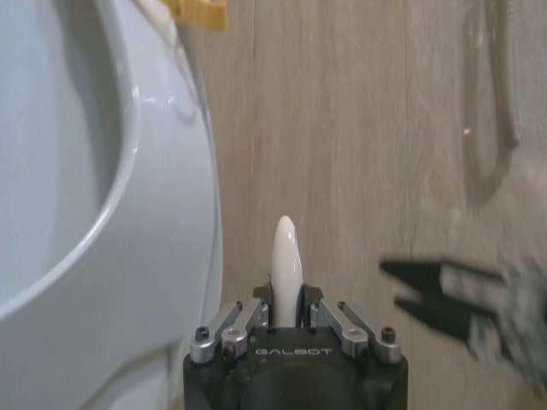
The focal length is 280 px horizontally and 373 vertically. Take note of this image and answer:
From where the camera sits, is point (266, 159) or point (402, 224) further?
point (266, 159)

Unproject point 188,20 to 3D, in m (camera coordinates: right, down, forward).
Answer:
(-0.085, -0.136, 0.269)

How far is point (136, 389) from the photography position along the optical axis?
213 millimetres

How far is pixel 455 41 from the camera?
1.527 ft

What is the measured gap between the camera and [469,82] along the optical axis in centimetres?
45.0

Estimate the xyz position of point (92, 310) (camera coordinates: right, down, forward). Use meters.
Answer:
(-0.112, 0.047, 0.171)

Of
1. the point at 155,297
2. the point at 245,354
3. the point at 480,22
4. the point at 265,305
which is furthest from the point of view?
the point at 480,22

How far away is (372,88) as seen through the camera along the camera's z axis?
1.677 ft

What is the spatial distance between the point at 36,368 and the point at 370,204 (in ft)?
1.491

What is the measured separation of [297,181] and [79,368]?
42.7 cm

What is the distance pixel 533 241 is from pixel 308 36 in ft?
1.518

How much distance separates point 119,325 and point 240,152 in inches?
17.55

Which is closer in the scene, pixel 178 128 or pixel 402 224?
pixel 178 128

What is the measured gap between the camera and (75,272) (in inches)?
6.31

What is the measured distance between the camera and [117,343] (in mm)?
189

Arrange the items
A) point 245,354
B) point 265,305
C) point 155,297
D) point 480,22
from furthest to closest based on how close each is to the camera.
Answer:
point 480,22 → point 155,297 → point 265,305 → point 245,354

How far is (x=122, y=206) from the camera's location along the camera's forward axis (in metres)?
0.187

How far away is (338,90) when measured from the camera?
0.535 meters

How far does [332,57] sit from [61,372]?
21.27 inches

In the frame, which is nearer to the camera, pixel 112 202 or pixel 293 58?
pixel 112 202

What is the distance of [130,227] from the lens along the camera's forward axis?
7.54 inches

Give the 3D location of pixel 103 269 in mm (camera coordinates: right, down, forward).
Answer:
(-108, 29, 175)

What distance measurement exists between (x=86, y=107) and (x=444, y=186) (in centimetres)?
47.9
